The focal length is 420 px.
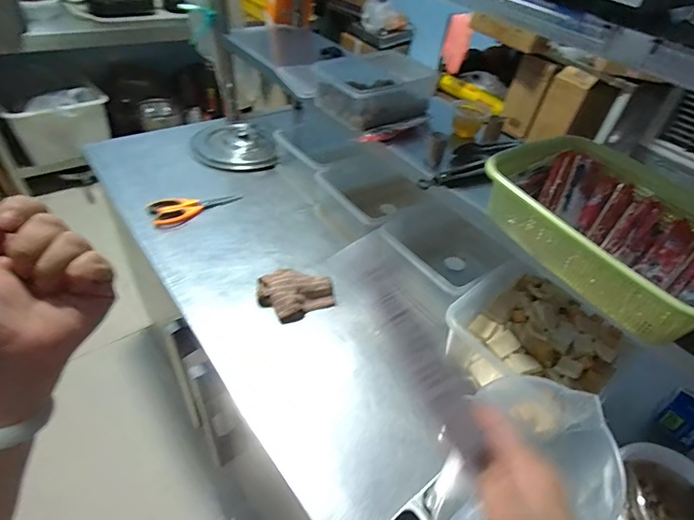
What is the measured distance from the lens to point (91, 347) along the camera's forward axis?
1.614 metres

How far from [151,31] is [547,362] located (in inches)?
90.87

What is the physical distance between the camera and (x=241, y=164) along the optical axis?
1254 mm

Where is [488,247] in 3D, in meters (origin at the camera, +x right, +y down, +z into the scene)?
(0.370, -0.034, 1.077)

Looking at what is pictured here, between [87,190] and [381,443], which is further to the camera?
[87,190]

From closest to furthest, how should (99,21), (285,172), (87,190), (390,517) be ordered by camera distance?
(390,517) → (285,172) → (99,21) → (87,190)

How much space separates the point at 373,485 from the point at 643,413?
1.833ft

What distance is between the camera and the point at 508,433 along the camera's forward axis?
29.7 centimetres

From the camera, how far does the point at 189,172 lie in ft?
3.934

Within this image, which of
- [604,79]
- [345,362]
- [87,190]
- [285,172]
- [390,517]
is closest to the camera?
[390,517]

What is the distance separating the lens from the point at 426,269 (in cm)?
84.0

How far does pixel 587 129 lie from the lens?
5.708 feet

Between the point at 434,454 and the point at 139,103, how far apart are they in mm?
2460

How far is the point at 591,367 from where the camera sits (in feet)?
2.447

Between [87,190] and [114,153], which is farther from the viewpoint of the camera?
[87,190]

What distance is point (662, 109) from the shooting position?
170.5cm

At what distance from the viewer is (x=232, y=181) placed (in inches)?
47.20

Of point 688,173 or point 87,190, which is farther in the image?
point 87,190

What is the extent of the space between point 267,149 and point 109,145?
0.452 m

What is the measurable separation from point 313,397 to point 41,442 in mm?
1343

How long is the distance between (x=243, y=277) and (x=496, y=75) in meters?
2.010

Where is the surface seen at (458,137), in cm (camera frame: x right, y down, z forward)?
(24.3, -26.9, 90.7)

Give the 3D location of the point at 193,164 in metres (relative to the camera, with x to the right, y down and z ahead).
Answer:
(-0.434, -0.272, 1.226)
